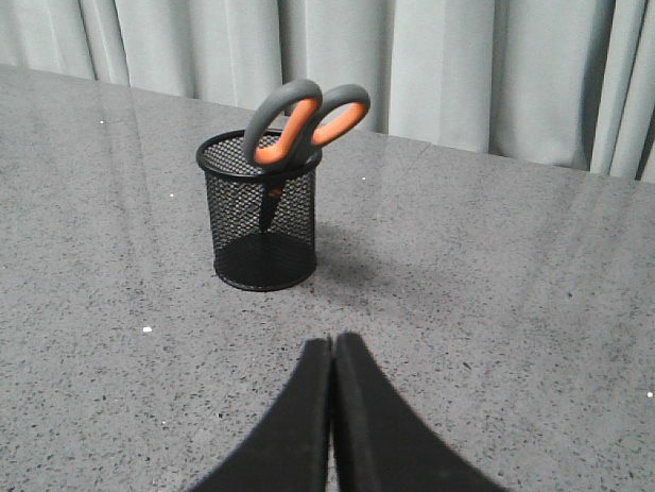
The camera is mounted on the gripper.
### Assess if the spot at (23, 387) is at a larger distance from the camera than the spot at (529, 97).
No.

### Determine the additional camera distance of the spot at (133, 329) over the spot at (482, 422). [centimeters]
5.9 centimeters.

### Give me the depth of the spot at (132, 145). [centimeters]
62.8 centimeters.

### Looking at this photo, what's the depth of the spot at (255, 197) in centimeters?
34.9 centimeters.

